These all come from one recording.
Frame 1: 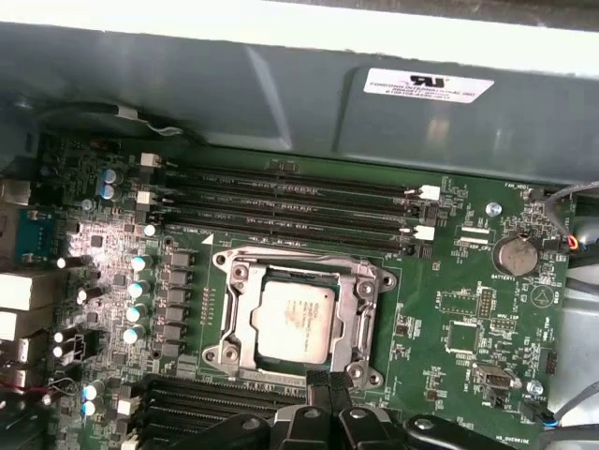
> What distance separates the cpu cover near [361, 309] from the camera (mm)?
roughly 203 millimetres
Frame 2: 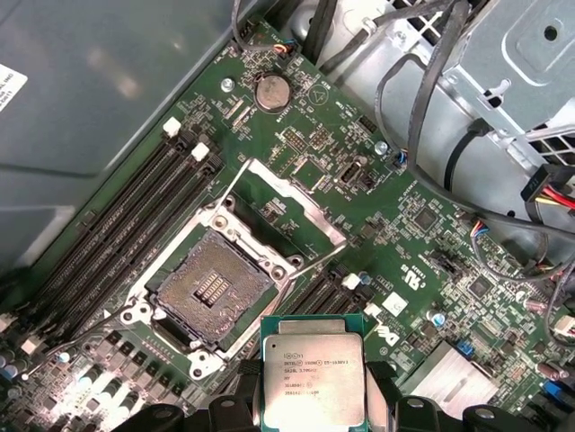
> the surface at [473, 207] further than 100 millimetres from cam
yes
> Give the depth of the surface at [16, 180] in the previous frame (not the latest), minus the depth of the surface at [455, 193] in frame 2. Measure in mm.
-48 millimetres
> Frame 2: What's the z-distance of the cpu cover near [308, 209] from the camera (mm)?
roughly 220 millimetres
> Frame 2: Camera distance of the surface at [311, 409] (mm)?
roughly 133 millimetres
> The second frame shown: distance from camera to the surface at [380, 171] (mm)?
roughly 221 millimetres
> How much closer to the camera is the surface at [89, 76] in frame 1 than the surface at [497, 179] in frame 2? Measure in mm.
112 millimetres
